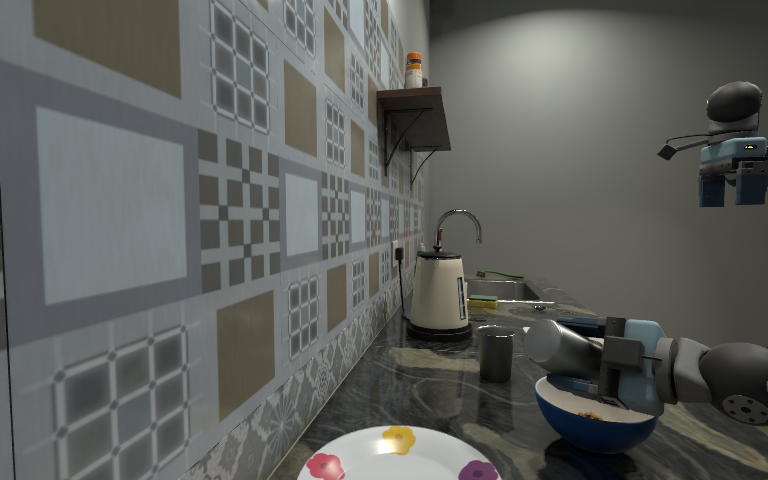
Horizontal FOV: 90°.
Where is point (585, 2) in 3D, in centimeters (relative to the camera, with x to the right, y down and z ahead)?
(126.9, -149.5, 242.5)

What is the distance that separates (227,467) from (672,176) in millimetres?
2844

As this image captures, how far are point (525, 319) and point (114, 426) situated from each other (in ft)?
3.728

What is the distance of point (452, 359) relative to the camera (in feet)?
2.812

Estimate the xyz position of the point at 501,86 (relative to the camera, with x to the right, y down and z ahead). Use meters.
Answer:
(0.778, -1.017, 2.550)

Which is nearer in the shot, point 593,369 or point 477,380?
point 593,369

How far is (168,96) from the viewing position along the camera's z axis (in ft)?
0.995

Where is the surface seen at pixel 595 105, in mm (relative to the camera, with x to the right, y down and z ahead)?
(1341, -853, 2442)

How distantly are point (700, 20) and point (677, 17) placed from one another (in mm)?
126

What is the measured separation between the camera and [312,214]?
1.948ft

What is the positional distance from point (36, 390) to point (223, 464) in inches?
8.54

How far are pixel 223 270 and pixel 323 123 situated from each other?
34.9 cm

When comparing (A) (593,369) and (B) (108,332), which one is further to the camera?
(A) (593,369)

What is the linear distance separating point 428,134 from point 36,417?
4.453 feet

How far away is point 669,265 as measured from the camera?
2.401m

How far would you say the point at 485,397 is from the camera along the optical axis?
0.672 meters

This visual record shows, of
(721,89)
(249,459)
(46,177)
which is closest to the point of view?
(46,177)

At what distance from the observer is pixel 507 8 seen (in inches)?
99.18

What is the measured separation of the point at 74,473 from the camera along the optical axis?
0.760 feet

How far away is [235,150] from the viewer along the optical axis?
1.289 feet

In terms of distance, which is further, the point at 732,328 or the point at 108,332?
the point at 732,328

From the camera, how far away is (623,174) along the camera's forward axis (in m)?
2.429

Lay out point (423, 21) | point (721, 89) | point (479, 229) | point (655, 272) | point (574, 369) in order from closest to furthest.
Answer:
point (574, 369)
point (721, 89)
point (479, 229)
point (423, 21)
point (655, 272)
